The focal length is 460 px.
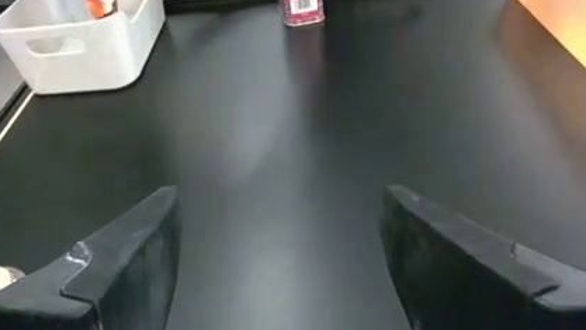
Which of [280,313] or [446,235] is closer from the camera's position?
[446,235]

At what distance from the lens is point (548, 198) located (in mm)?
321

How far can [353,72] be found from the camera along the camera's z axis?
451 mm

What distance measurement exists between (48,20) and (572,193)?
0.54 m

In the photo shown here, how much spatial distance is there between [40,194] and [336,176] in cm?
23.8

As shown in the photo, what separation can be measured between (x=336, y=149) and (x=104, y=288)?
31.8cm

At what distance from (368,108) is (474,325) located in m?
0.34

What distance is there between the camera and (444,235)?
8.4 cm

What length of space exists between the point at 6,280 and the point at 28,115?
0.27m

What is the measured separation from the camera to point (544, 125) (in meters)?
0.38

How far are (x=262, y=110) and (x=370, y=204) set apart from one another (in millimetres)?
144

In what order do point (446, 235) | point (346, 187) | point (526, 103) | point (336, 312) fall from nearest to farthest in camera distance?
point (446, 235) < point (336, 312) < point (346, 187) < point (526, 103)

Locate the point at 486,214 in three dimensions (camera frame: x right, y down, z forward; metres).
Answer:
(0.125, 0.031, 0.315)

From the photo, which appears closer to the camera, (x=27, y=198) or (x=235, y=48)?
(x=27, y=198)

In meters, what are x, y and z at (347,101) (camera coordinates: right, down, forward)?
(0.048, -0.057, 0.416)

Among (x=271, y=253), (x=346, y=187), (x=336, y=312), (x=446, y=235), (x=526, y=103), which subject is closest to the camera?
(x=446, y=235)

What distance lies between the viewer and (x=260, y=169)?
36.0cm

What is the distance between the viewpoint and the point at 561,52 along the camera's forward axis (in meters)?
0.45

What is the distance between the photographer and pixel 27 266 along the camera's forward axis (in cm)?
30.4

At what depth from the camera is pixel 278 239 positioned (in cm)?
31.0

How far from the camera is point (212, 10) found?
23.12 inches

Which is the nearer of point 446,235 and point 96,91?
point 446,235

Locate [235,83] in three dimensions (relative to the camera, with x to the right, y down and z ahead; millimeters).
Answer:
(-58, -82, 452)
